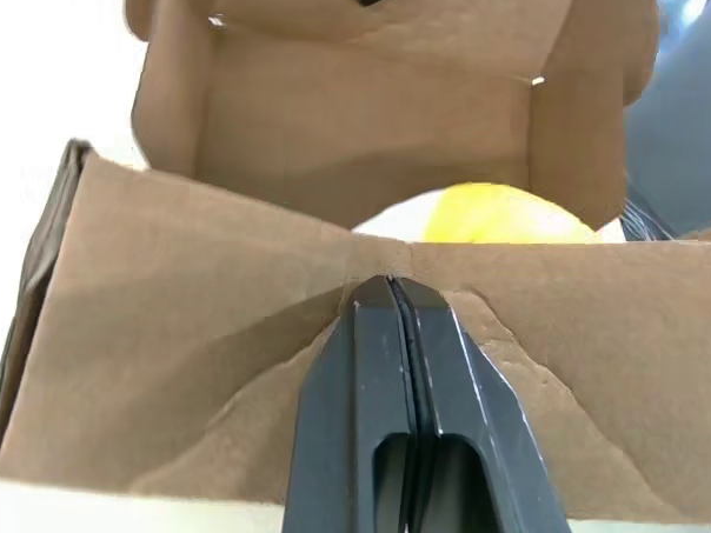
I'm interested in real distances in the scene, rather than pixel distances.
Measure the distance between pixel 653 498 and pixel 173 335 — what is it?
10.2 cm

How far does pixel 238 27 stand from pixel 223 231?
20.0 centimetres

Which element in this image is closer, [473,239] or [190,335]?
[190,335]

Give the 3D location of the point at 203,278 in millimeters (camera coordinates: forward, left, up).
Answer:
(97, 32, -2)

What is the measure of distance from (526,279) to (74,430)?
98 millimetres

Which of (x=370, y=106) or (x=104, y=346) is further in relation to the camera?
(x=370, y=106)

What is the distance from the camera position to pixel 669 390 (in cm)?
9.7

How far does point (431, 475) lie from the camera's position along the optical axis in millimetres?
62

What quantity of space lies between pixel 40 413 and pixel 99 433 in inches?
0.42

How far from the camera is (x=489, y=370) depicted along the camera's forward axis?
6.9cm

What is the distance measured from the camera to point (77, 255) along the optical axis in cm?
8.8

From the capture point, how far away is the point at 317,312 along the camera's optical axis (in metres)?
0.102

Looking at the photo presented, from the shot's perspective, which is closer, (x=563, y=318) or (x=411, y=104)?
(x=563, y=318)

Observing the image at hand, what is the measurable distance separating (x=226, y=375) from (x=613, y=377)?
8.1cm

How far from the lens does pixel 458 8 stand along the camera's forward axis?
0.250 metres

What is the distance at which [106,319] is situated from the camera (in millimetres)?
90

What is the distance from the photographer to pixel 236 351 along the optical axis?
0.314 feet

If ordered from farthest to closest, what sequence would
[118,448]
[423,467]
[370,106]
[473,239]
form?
[370,106], [473,239], [118,448], [423,467]

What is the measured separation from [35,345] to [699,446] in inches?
5.18

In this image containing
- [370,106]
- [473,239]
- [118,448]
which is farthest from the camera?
[370,106]

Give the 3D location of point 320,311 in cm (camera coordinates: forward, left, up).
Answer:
(10.2, 0.8, -1.0)

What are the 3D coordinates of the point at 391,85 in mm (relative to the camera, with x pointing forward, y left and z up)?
(268, -21, 105)

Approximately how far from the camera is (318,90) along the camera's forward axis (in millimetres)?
257
